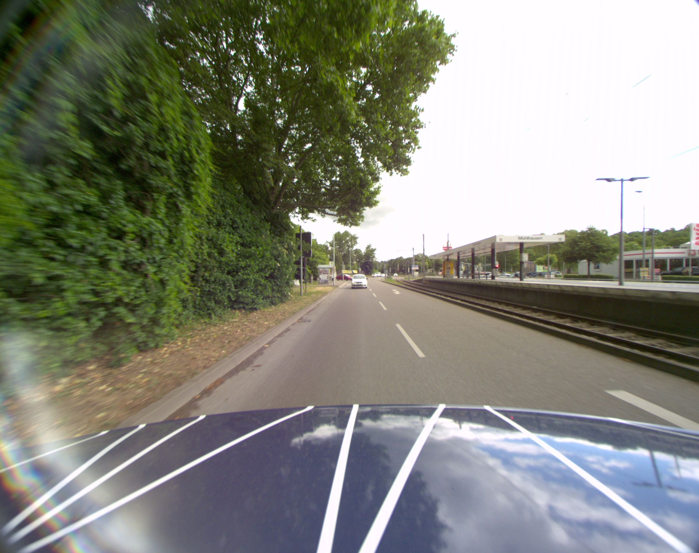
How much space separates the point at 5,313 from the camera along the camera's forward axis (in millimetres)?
2574

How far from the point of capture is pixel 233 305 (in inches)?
335

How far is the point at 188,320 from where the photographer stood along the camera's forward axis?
21.7 feet

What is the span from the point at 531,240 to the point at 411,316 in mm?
10675

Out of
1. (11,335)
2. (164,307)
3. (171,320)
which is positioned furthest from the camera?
(171,320)

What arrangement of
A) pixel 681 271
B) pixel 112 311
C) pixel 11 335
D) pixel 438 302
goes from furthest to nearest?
1. pixel 681 271
2. pixel 438 302
3. pixel 112 311
4. pixel 11 335

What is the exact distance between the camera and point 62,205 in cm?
303

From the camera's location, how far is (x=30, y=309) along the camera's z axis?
9.32ft

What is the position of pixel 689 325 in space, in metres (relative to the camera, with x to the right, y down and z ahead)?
(8.69, 1.24, 6.25)

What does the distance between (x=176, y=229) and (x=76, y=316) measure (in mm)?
1741

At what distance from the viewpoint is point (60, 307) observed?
9.56 ft

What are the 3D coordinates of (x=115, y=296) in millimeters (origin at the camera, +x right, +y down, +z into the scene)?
(-3205, 269, 3607)

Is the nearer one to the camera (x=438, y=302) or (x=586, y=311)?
(x=586, y=311)

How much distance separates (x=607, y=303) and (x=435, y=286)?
2123cm

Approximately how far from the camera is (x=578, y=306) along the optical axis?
959cm

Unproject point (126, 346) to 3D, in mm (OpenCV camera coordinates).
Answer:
(-3518, 1114, 4154)

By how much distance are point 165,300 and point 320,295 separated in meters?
13.7

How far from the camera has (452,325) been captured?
7.77m

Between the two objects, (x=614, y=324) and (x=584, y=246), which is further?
(x=584, y=246)

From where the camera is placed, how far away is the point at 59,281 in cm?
294

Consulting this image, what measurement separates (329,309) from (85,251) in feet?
31.3

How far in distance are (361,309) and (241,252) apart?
5740 millimetres

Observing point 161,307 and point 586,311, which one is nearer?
point 161,307
